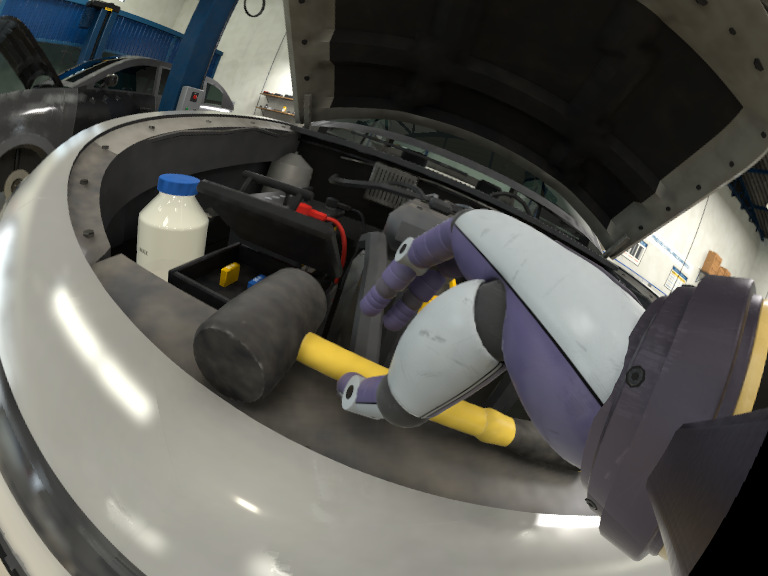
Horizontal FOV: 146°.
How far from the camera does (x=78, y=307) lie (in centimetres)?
12.9

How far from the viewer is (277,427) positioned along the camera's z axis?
0.514 feet

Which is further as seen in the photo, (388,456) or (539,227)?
(539,227)

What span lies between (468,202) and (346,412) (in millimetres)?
1051

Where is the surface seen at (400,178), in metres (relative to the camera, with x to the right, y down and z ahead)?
(0.060, -0.396, 1.041)

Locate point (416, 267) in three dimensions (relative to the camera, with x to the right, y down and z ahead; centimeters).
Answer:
(1.9, -1.2, 17.6)

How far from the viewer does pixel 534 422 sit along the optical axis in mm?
61

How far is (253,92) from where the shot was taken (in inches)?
210.47

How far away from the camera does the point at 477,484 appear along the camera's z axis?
6.40 inches

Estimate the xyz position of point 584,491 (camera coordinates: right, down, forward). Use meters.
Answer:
(0.165, 0.168, 0.169)

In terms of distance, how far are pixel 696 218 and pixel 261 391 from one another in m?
9.27

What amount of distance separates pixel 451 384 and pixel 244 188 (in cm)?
27.5

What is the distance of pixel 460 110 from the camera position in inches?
36.54

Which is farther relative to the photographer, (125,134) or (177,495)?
(125,134)

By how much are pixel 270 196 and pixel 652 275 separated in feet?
26.94

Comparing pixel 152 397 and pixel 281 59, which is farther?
pixel 281 59

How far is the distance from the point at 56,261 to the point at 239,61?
310.38 inches

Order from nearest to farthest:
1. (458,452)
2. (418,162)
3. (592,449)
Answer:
(592,449) → (458,452) → (418,162)

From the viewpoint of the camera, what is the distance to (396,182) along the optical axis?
2.819 ft

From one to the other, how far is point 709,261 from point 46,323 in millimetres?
9831

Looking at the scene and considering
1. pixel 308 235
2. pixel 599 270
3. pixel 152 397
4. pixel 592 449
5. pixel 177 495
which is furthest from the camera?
pixel 308 235

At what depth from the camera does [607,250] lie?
106.9cm

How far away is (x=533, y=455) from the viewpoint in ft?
0.59
